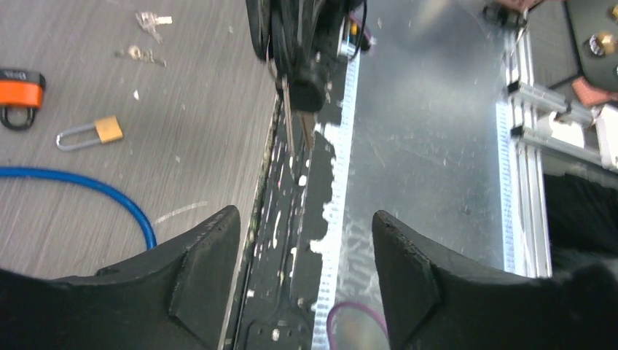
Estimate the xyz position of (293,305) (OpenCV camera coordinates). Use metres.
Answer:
(-0.021, 0.176, 0.432)

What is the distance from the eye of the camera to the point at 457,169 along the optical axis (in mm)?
599

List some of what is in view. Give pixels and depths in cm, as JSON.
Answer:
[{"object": "key", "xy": [151, 22], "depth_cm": 46.7}, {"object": "brass padlock", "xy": [91, 133], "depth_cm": 40.3}]

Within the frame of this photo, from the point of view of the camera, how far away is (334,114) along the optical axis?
53.6 cm

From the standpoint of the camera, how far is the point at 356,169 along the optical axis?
1.714ft

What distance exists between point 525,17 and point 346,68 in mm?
544

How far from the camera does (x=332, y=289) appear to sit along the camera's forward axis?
0.46 m

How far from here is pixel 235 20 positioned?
20.44 inches

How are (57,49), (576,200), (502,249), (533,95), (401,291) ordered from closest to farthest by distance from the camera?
(401,291)
(57,49)
(502,249)
(533,95)
(576,200)

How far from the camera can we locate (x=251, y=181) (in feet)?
1.51

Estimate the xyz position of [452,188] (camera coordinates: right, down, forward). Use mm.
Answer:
(266, 21, 583)

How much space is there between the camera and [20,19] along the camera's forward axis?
1.337ft

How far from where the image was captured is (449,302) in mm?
67

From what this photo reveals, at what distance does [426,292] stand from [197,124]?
43.3 cm

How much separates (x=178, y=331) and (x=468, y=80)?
0.75m

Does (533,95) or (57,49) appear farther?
(533,95)

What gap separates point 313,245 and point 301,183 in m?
0.10

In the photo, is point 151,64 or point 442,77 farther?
point 442,77
